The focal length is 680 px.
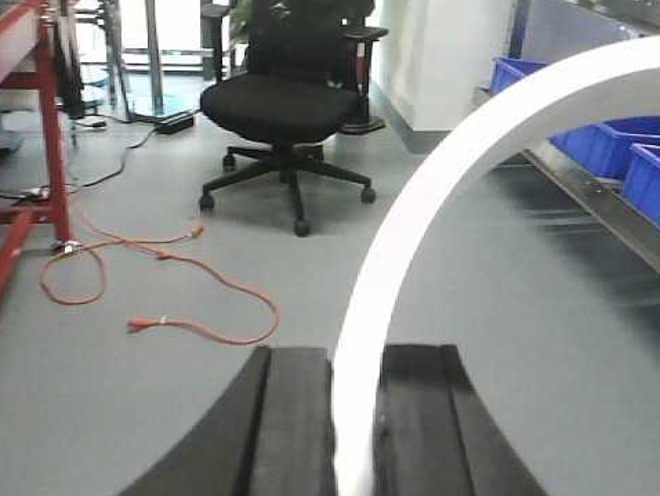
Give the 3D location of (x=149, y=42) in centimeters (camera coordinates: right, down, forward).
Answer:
(-79.8, -91.0, 298.9)

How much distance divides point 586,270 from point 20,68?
1807 millimetres

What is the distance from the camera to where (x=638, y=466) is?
5.057ft

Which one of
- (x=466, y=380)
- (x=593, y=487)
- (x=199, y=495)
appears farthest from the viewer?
(x=593, y=487)

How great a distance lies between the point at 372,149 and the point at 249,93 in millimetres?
835

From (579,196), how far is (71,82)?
1.53 m

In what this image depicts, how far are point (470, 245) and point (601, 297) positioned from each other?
44.5 cm

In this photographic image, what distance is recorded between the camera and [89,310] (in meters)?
1.91

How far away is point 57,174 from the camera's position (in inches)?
79.55

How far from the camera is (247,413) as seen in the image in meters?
0.09

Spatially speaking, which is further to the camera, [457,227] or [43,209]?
[457,227]

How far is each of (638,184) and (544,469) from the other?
0.79 metres

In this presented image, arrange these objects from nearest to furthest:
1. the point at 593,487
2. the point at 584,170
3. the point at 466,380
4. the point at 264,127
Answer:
the point at 466,380, the point at 593,487, the point at 584,170, the point at 264,127

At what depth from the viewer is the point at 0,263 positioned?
1.82 meters

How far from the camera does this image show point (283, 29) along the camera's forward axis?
2.50m

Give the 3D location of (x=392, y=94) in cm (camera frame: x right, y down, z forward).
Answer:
(29.4, -72.5, 318.8)

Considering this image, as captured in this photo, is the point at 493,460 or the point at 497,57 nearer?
the point at 493,460

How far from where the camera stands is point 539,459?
5.043 feet

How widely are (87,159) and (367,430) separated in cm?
283.6

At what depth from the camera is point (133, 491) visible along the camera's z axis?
3.06 inches

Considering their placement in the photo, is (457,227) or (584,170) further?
(457,227)

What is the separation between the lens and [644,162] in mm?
1783

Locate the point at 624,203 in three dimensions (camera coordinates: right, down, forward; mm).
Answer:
(792, -120, 1839)
